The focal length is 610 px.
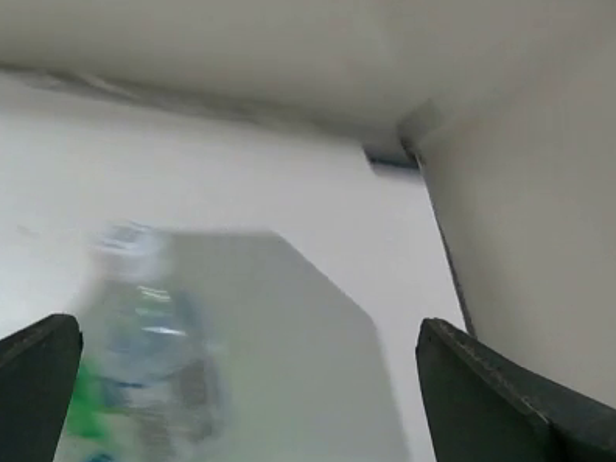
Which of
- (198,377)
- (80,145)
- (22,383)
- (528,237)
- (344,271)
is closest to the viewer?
(22,383)

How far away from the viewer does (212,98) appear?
2.497 ft

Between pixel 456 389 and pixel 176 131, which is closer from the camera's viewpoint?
pixel 456 389

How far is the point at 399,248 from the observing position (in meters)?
0.853

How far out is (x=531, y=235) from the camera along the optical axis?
87.1 cm

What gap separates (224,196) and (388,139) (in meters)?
0.326

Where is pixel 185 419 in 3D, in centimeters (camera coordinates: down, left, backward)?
(9.6, 6.2, -30.3)

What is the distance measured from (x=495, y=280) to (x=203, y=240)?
0.676 m

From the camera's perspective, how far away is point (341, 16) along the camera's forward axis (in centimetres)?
67.7

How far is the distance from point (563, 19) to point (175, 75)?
0.475 meters

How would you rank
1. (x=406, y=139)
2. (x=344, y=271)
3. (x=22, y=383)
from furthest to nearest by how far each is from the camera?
(x=406, y=139)
(x=344, y=271)
(x=22, y=383)

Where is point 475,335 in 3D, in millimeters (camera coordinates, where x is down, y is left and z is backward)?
(158, -251, -933)

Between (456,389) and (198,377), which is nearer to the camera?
(456,389)

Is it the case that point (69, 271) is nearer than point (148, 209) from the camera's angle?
Yes

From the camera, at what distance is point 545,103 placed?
853 mm

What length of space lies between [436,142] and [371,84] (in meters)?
0.218

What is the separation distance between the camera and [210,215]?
2.265 ft

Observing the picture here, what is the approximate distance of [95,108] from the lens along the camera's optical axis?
0.657 m

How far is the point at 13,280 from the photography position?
53.6 centimetres

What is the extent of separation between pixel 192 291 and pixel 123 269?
0.154 feet

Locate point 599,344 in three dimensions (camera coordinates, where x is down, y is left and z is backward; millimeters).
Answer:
(145, -370, -791)

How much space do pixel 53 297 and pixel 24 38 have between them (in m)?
0.263

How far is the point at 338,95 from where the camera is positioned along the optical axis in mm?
834
